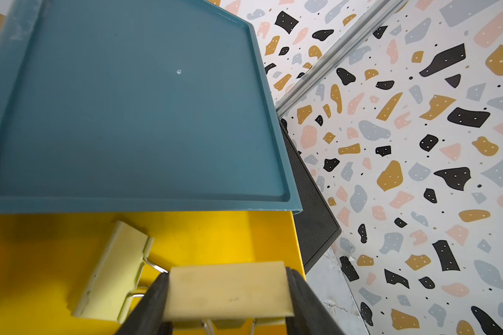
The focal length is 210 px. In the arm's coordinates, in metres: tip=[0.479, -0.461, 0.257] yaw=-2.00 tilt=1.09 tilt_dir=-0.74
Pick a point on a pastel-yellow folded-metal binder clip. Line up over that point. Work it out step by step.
Pastel-yellow folded-metal binder clip: at (223, 285)
Going straight down, the gripper lands at: (228, 281)
Error right in the image ≈ -0.010 m
Error up in the image ≈ -0.001 m
Image right, in the arm's axes = (cos(yaw), sin(yaw)) = (cos(-2.00), sin(-2.00)) = (-0.416, -0.909)
Image up, in the arm's axes = (-sin(yaw), cos(yaw)) = (0.909, -0.416)
Move = error right * image right + error up * image up = -0.010 * (-0.416, -0.909) + (-0.001) * (0.909, -0.416) = (0.003, 0.010) m
Goal = tip + move = (0.479, -0.461) + (0.003, 0.010) = (0.482, -0.451) m
Length of the move = sqrt(0.003^2 + 0.010^2) = 0.010 m
Lined up before moving (within 0.02 m)? 0.010 < 0.02, so yes
